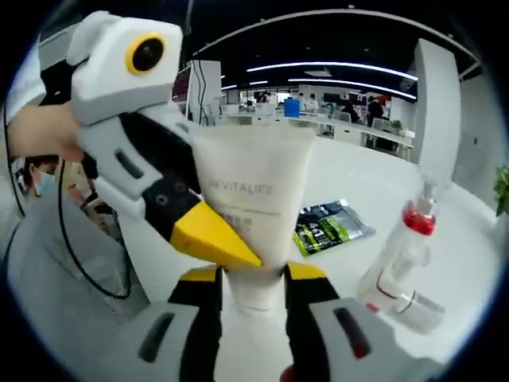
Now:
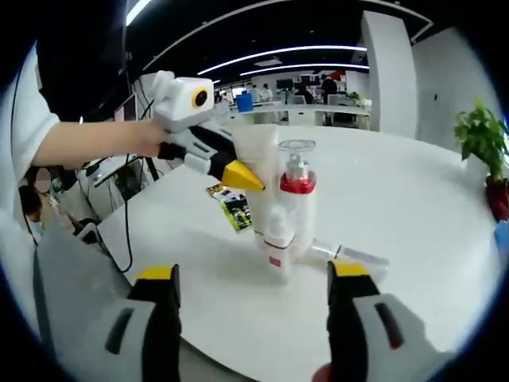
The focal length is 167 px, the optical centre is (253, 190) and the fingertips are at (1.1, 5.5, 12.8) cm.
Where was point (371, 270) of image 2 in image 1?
[432, 317]
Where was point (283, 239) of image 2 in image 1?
[402, 288]
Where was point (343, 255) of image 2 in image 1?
[418, 302]
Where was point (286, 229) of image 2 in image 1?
[409, 276]
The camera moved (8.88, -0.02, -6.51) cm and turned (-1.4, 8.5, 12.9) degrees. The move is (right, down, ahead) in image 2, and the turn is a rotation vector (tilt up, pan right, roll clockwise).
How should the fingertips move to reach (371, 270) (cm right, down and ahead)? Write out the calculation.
Match in image 1: (432, 317)
Lens distortion: too large to triangulate
Estimated depth ~ 16.9 cm
Right of the camera ~ 16.3 cm
Down from the camera ~ 11.1 cm
From the fingertips = (right, down, depth) - fingertips = (16.3, 11.1, 16.9) - (1.1, 5.5, 12.8) = (15.2, 5.6, 4.1) cm
Between the fingers? no
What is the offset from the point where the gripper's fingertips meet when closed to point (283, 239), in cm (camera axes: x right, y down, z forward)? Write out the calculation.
Match in image 1: (402, 288)
Lens distortion: too large to triangulate
Estimated depth ~ 15.5 cm
Right of the camera ~ 2.9 cm
Down from the camera ~ 4.7 cm
From the fingertips = (right, down, depth) - fingertips = (2.9, 4.7, 15.5) - (1.1, 5.5, 12.8) = (1.8, -0.8, 2.7) cm
Between the fingers? no
